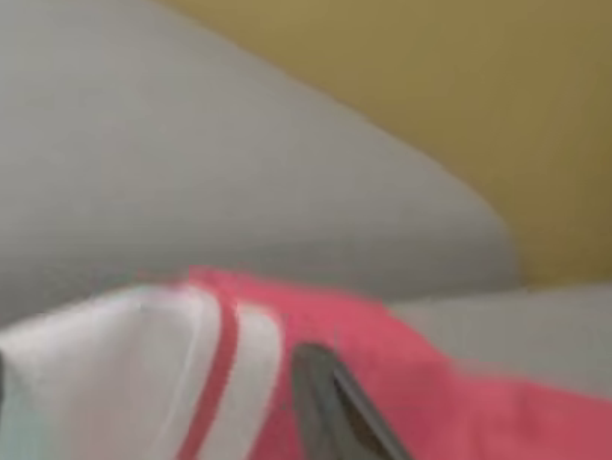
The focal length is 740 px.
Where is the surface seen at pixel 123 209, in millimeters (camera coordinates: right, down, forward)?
(-119, -14, 478)

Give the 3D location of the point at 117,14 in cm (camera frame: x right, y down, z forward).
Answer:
(-24.2, -27.8, 95.5)

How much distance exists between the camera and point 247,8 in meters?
1.150

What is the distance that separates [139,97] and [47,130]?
0.121 metres

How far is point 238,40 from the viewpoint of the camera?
3.804ft

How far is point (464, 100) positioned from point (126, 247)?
0.450 meters

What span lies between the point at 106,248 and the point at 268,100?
0.342 m

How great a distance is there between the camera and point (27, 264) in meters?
0.422

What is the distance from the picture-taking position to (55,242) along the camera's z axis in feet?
1.436

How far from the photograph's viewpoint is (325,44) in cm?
98.2

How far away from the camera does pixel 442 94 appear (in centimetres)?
82.1

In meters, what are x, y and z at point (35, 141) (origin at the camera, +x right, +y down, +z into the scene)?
(-0.194, -0.066, 0.518)

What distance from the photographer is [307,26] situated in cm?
101.6

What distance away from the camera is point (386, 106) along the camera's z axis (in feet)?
2.906

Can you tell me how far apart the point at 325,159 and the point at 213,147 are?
0.329 feet

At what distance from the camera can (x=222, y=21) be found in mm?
1202
